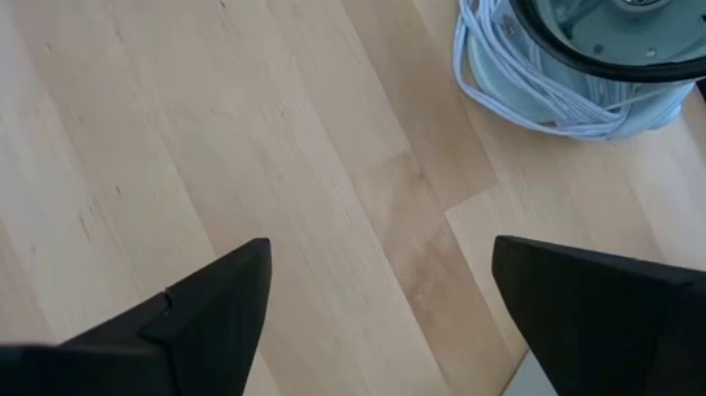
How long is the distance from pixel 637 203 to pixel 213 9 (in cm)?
32.6

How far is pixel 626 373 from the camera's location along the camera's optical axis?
0.065 meters

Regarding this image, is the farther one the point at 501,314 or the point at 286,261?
the point at 501,314

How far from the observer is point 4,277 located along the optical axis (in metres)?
0.225

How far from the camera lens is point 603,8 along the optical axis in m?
0.229

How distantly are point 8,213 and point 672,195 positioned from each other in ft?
1.444

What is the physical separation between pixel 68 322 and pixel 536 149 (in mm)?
311

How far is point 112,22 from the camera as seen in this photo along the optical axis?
248 mm

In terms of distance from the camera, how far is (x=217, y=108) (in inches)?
10.09

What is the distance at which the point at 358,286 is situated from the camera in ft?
0.863

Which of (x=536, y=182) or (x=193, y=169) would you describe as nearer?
(x=193, y=169)

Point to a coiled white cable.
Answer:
[554, 96]

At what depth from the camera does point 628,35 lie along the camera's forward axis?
0.723ft

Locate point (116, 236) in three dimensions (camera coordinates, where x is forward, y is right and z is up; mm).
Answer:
(238, -135, -22)

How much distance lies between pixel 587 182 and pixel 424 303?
0.150 meters

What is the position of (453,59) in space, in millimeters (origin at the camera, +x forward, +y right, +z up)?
(287, 69, 96)

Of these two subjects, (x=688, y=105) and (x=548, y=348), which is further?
(x=688, y=105)

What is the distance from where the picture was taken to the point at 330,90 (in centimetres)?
27.2
